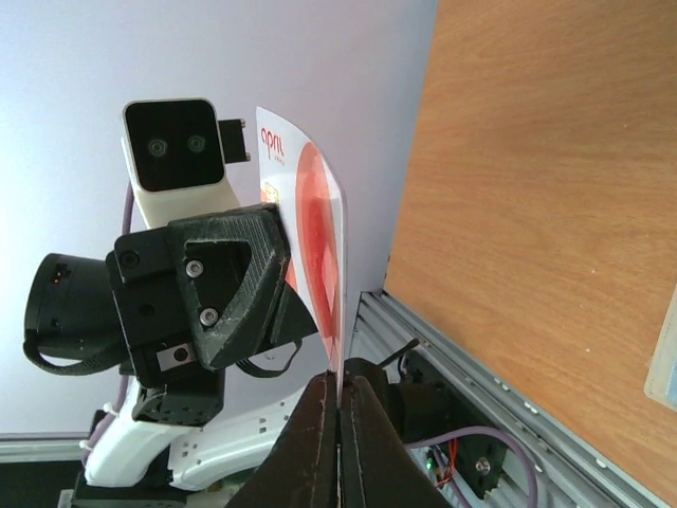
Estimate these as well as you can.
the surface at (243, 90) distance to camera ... 63 cm
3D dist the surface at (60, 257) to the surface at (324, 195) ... 21 cm
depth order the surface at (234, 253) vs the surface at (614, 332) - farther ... the surface at (614, 332)
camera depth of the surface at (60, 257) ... 24 cm
